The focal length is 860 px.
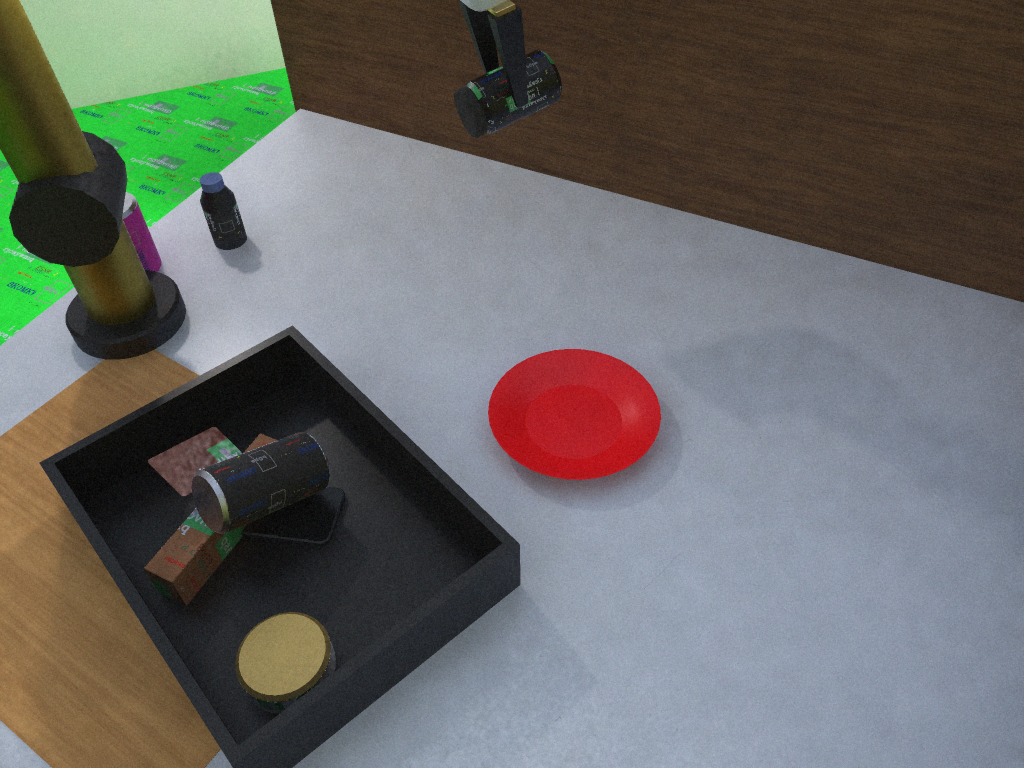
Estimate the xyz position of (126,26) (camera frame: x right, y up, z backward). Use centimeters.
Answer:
(-120.5, 111.7, -268.7)

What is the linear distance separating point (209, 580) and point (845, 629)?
62.3 cm

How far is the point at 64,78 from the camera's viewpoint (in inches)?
107.35

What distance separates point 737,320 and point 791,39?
0.343 m

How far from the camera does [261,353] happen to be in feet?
3.226

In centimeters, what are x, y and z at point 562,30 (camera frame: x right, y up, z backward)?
(6.8, 47.7, -115.9)

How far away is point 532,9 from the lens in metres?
1.158

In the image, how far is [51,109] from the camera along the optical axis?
0.880 meters

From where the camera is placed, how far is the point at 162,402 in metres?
0.929

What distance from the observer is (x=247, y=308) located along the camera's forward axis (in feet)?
3.745

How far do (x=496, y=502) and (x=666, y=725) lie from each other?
0.284m

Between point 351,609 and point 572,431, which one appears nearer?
point 351,609

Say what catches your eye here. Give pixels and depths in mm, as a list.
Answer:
- can (260, 482): 830 mm
- bottle (221, 212): 1180 mm

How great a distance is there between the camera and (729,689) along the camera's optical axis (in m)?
0.780

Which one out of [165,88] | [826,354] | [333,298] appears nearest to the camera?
[826,354]

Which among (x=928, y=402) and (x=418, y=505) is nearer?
(x=418, y=505)

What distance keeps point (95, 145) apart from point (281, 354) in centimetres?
31.6

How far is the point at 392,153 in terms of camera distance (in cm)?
138.6
